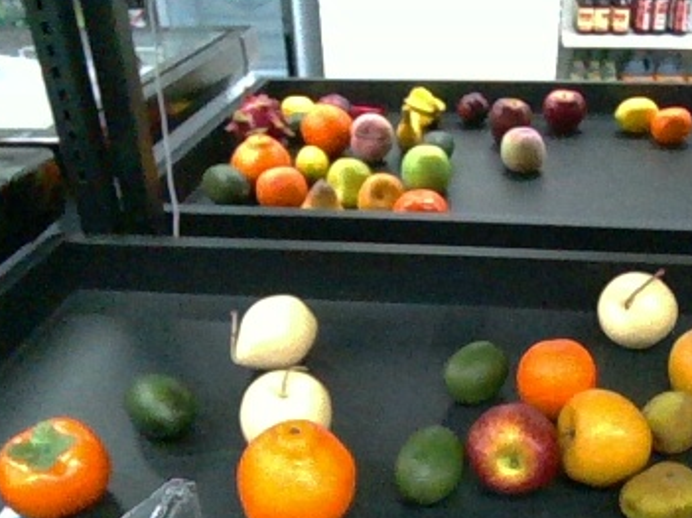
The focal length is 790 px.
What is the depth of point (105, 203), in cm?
102.9
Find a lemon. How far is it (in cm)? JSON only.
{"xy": [641, 107], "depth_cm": 200.9}
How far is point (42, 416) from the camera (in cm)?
81.5
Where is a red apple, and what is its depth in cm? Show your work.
Position in the image: (511, 442)
Edge pixels: (504, 403), (519, 493)
Span in the image = √((519 − 504)² + (493 − 403)²) = 91 px
True span ≈ 8.1 cm
Depth = focal length × true span / span in the image = 790 × 8.1 / 91 = 70.3 cm
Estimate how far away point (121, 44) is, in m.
0.942
